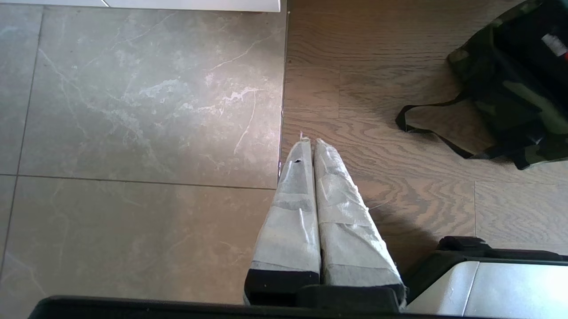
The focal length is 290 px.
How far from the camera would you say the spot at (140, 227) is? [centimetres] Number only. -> 63.5
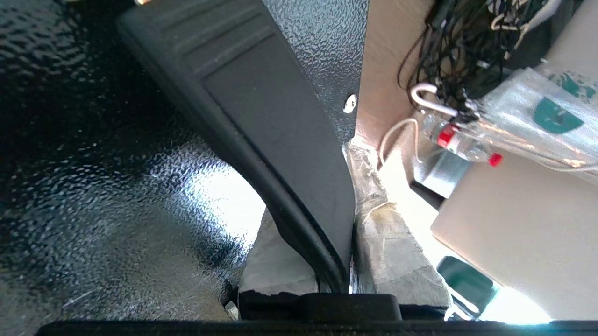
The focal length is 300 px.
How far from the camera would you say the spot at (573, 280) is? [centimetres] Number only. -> 66.0
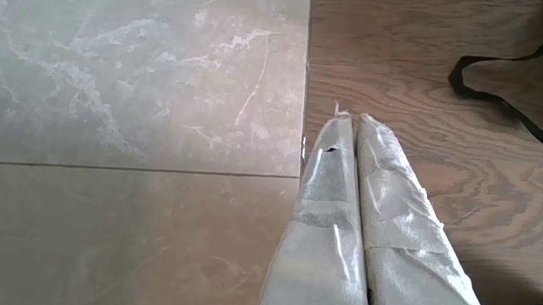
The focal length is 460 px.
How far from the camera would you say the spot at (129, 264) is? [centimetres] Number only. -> 67.5
